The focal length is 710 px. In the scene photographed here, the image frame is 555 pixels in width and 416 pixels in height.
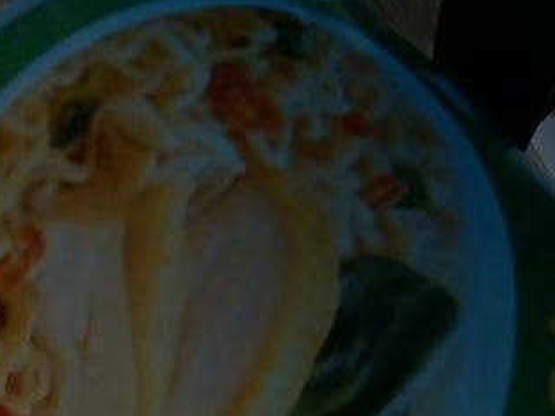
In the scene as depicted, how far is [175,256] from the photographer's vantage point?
2.32 inches

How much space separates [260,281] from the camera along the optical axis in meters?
0.057

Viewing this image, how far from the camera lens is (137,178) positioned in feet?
0.200

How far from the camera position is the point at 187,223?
0.060 m

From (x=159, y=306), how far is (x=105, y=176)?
13 mm

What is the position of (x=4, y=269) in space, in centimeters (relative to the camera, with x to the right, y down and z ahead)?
(-2.5, 0.6, 6.3)

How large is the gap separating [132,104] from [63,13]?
0.011 metres

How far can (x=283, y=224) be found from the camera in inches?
2.30

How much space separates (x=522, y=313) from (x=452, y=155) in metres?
0.015

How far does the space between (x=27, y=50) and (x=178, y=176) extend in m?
0.019

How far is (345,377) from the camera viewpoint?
53 millimetres

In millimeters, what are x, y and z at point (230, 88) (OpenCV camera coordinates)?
(-4, -10, 62)

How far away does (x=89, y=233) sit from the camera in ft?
0.201

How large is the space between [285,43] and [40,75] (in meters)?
0.022

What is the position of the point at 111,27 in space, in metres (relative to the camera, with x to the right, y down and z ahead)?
(-0.015, -0.016, 0.064)

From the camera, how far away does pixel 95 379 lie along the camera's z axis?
0.058 m

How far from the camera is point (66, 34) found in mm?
64
